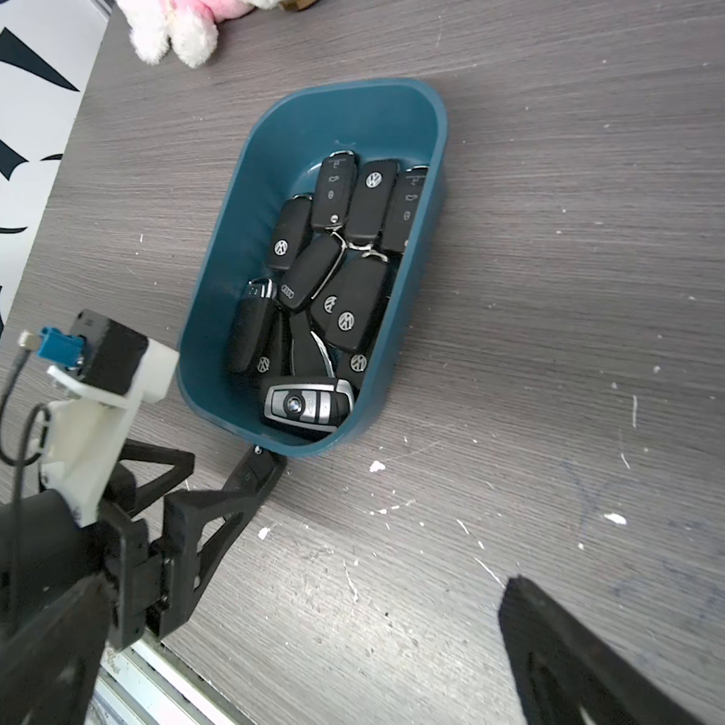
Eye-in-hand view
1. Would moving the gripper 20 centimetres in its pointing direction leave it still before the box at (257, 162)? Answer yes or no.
Yes.
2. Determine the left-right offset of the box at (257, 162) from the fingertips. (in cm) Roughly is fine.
5 to the left
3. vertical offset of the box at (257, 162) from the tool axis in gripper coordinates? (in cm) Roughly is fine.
8 up
